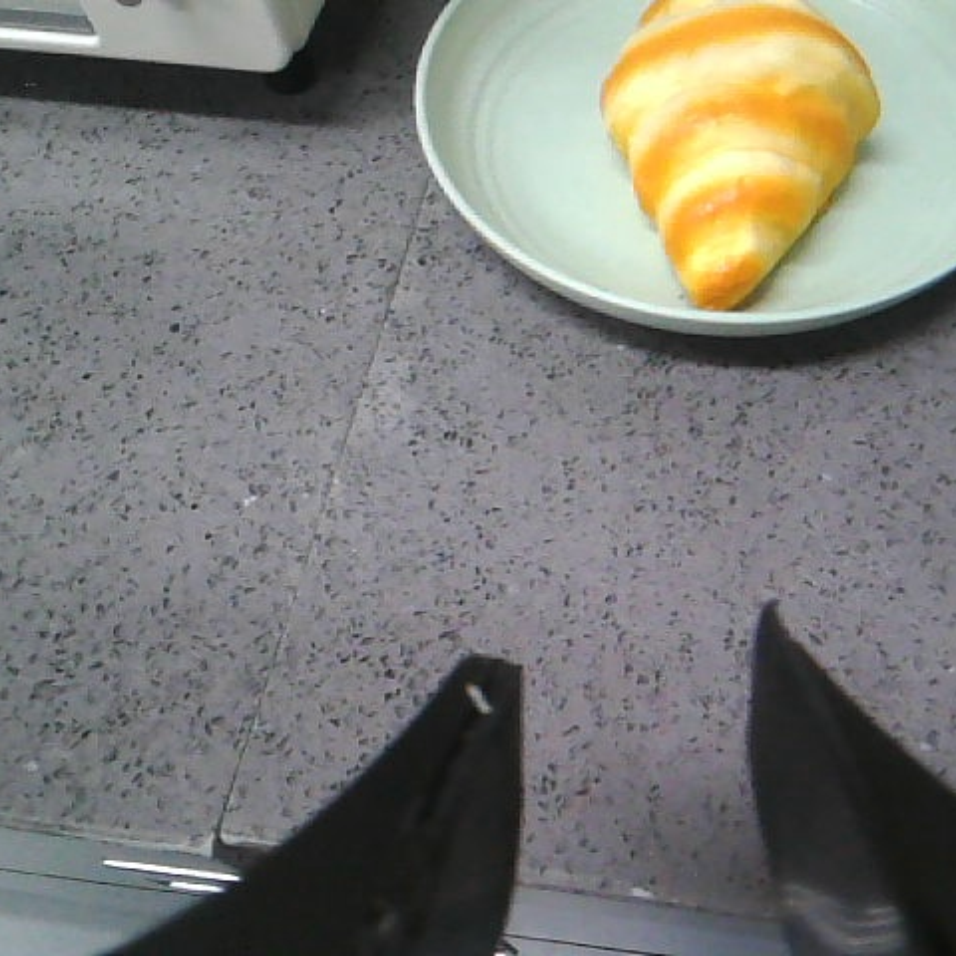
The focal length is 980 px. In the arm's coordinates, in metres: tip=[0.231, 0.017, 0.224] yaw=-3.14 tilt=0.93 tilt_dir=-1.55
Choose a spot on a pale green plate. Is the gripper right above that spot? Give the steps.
Pale green plate: pixel (518, 148)
Spot straight below the gripper: (653, 894)
Gap right in the picture ~ -0.038 m
Gap up in the picture ~ 0.227 m
Picture right, in the arm's axes = (cos(yaw), sin(yaw)) = (cos(-3.14), sin(-3.14)) = (-1.000, -0.002)
Picture up, in the arm's axes = (-sin(yaw), cos(yaw)) = (0.002, -1.000)
Move = gap right * picture right + gap up * picture up = -0.038 * (-1.000, -0.002) + 0.227 * (0.002, -1.000) = (0.038, -0.227) m
Target = tip + move = (0.231, 0.017) + (0.038, -0.227) = (0.269, -0.210) m
Length of the move = sqrt(0.038**2 + (-0.227)**2) = 0.230 m
Lined up (within 0.02 m)? 0.230 >= 0.02, so no
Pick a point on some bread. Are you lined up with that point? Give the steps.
Bread: pixel (739, 104)
Spot straight below the gripper: (653, 894)
Gap right in the picture ~ 0.031 m
Gap up in the picture ~ 0.197 m
Picture right, in the arm's axes = (cos(yaw), sin(yaw)) = (cos(-3.14), sin(-3.14)) = (-1.000, -0.002)
Picture up, in the arm's axes = (-sin(yaw), cos(yaw)) = (0.002, -1.000)
Move = gap right * picture right + gap up * picture up = 0.031 * (-1.000, -0.002) + 0.197 * (0.002, -1.000) = (-0.031, -0.197) m
Target = tip + move = (0.231, 0.017) + (-0.031, -0.197) = (0.200, -0.180) m
Length of the move = sqrt((-0.031)**2 + (-0.197)**2) = 0.199 m
Lined up (within 0.02 m)? 0.199 >= 0.02, so no
